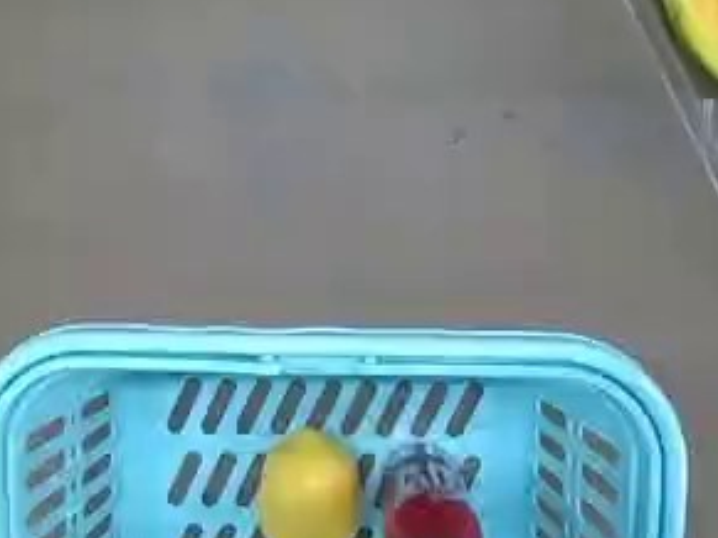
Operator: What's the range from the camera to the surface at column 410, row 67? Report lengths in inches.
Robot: 22.9 inches
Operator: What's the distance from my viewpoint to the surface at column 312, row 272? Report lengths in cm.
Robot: 58.9 centimetres
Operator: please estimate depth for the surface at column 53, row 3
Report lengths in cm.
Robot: 57.8 centimetres
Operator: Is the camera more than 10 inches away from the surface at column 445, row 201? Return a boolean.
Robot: true
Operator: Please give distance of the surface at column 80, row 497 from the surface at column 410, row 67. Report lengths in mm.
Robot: 316 millimetres
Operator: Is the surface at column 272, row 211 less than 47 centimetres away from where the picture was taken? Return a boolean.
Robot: false
